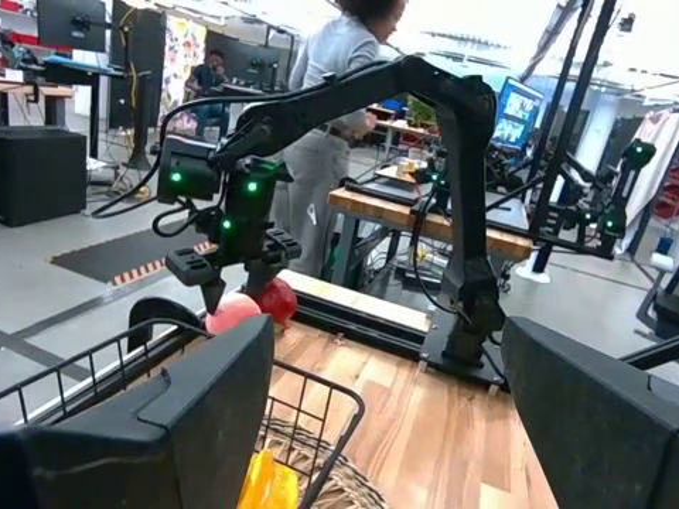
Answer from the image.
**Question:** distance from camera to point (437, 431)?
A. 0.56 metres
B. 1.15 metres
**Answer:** A

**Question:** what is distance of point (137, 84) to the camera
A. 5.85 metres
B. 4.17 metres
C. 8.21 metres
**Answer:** B

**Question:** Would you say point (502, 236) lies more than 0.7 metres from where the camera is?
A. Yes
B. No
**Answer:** A

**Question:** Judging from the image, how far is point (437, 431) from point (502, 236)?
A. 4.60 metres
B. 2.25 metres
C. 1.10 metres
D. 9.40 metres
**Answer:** C

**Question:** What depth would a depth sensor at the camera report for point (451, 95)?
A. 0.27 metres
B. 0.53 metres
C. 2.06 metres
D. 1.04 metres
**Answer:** B

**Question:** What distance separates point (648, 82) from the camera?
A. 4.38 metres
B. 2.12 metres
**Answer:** A

